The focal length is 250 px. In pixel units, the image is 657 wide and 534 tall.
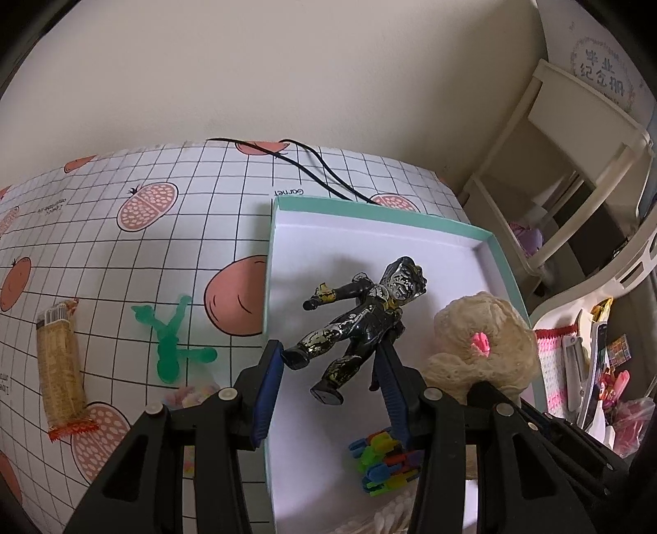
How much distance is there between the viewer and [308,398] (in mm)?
143

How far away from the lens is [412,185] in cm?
30.3

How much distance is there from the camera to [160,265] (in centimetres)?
16.6

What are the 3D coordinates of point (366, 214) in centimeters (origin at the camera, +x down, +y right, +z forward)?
(-5.9, 3.3, 21.0)

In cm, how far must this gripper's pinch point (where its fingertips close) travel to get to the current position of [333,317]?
4.6

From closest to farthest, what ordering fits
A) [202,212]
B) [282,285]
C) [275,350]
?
[275,350], [282,285], [202,212]

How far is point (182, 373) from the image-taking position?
0.13 m

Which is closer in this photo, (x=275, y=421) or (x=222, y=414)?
(x=222, y=414)

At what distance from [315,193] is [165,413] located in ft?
0.76

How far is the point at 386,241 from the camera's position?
0.736ft

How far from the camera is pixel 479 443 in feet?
0.20

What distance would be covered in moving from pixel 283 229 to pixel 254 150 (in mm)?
141

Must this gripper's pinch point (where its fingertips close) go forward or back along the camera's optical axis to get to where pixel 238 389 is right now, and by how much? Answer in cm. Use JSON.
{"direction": "back", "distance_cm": 5.0}

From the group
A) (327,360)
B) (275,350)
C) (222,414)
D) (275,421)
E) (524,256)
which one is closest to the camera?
(222,414)

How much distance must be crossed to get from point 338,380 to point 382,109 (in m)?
0.35

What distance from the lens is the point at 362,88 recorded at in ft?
0.86

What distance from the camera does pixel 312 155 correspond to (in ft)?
0.93

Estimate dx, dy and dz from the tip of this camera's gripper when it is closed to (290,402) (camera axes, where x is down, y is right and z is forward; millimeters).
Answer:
(37, -22, 8)

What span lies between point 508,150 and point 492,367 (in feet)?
1.34

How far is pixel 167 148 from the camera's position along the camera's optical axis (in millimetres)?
238

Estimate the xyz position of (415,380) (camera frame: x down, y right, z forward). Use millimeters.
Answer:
(37, 33, 85)

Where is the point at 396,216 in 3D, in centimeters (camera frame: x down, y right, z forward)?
(-5.9, 6.2, 21.5)

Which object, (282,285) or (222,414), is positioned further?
(282,285)

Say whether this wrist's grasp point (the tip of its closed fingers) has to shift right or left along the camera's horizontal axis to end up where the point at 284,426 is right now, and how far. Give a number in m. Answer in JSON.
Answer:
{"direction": "left", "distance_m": 0.025}

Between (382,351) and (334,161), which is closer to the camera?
(382,351)

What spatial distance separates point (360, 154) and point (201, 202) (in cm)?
21.4

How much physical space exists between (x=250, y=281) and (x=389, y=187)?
0.20 meters
